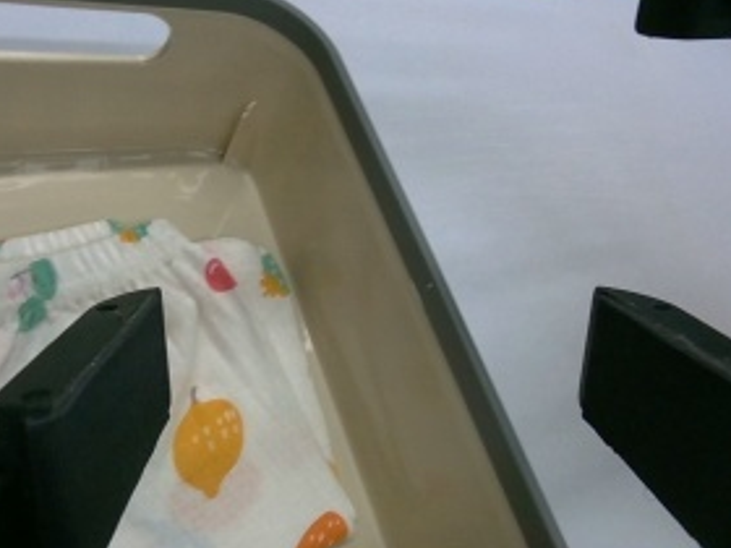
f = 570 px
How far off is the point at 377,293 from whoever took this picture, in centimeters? Its depth is about 21.5 cm.
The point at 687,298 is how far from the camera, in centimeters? I'd say 41.0 cm.
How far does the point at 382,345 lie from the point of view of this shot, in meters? 0.217 m, roughly.
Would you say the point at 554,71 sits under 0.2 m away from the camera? No.
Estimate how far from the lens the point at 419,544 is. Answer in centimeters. It's about 21.3 cm away.
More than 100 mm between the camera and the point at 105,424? No.
